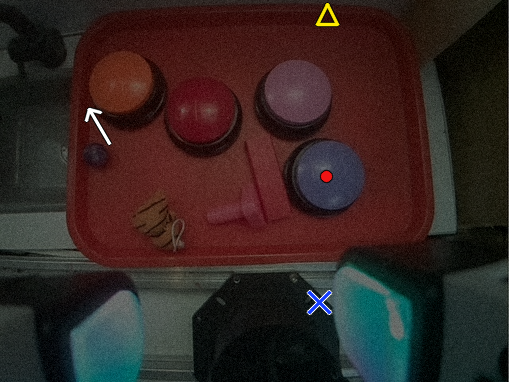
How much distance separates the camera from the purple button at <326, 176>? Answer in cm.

About 26.4 cm.

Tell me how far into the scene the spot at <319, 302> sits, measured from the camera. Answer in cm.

About 26.5 cm from the camera.

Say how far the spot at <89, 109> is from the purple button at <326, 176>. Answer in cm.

Roughly 27.9 cm in a straight line.

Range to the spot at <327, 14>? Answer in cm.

It's about 30.2 cm away.

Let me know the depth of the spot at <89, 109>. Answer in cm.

Roughly 29.9 cm from the viewpoint.

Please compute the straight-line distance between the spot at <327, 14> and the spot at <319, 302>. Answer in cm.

Estimated: 33.0 cm.

